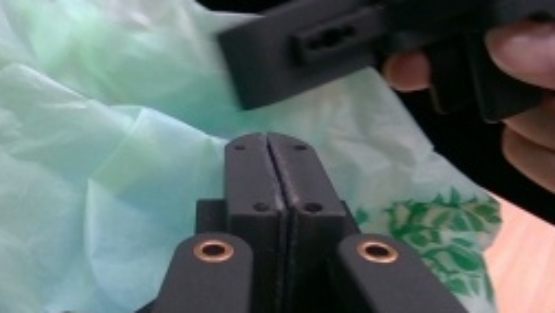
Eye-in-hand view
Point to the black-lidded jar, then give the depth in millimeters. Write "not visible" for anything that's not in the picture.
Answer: not visible
